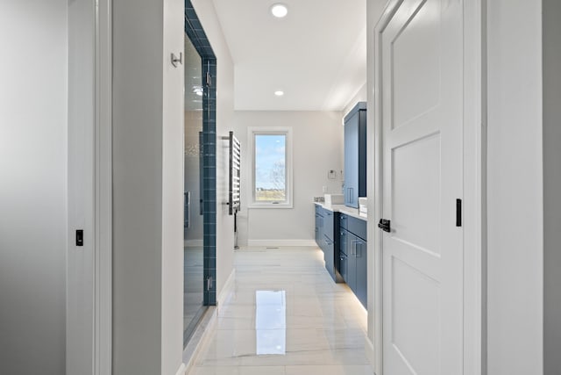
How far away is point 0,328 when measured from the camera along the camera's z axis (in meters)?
1.30

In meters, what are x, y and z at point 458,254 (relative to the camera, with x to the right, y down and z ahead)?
(0.58, 0.22, 1.06)

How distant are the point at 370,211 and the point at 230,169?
1653 millimetres

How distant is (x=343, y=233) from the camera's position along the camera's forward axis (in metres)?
3.55

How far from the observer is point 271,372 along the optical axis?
6.15 feet

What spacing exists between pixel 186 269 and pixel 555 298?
1.94 meters

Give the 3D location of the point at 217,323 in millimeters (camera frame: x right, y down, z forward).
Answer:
(-498, 1080, 2566)

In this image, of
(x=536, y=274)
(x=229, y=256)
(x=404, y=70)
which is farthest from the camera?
(x=229, y=256)

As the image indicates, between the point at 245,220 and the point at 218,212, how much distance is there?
327 centimetres

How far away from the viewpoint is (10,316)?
1.29m

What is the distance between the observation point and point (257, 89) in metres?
4.93

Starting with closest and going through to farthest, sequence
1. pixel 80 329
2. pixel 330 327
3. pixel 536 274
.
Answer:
pixel 536 274 < pixel 80 329 < pixel 330 327

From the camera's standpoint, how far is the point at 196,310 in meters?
2.46

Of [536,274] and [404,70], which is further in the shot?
[404,70]

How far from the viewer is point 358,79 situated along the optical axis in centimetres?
446

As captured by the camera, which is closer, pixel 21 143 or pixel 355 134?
pixel 21 143

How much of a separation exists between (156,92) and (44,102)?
42cm

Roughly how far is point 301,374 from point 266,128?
4.86 m

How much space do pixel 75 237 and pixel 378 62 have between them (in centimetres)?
172

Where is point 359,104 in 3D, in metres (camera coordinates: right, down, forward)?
(0.89, -0.94, 3.64)

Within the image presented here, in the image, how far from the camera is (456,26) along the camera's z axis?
107 cm

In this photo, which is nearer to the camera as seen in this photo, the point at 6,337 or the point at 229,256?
the point at 6,337

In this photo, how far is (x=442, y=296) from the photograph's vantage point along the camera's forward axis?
1.18 m
